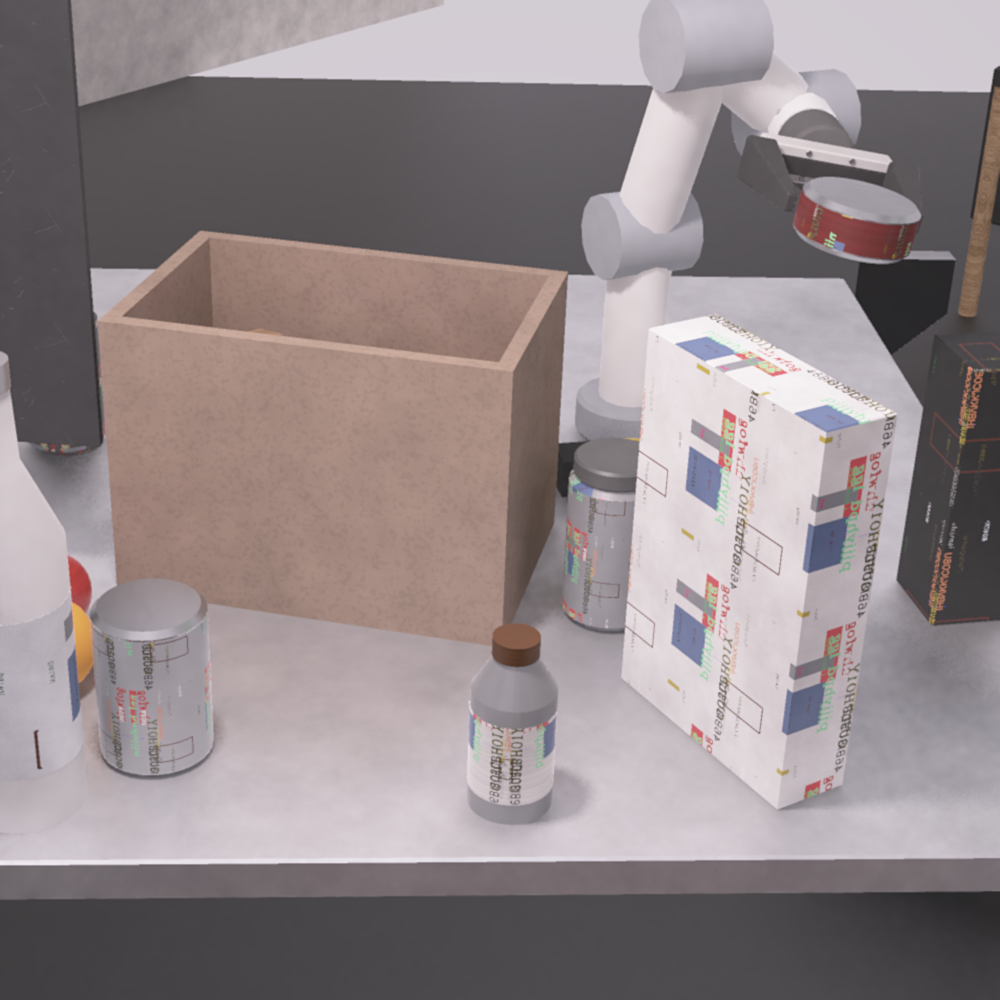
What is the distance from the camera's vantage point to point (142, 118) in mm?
5300

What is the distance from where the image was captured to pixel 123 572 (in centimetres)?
138.2

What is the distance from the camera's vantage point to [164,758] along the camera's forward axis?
1.174 m

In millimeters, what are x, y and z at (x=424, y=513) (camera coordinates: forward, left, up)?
(1300, 54, -10)

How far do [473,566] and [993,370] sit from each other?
39.4 centimetres

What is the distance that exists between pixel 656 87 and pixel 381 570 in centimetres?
44.7

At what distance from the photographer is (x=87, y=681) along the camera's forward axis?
1.279m

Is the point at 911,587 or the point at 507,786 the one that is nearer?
the point at 507,786

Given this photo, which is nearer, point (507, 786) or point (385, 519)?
point (507, 786)

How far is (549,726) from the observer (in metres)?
1.131

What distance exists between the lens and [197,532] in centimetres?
135.1

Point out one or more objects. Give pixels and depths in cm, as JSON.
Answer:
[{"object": "jar", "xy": [600, 533], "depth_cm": 131.9}, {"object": "can", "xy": [152, 676], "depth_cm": 114.4}]

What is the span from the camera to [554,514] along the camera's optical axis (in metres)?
1.505

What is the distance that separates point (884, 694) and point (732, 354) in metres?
0.304

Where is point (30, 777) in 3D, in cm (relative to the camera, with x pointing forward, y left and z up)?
(111.1, 28.5, -16.9)

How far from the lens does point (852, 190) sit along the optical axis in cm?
129.2

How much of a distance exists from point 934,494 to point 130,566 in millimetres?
606

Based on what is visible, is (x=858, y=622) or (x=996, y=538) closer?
(x=858, y=622)
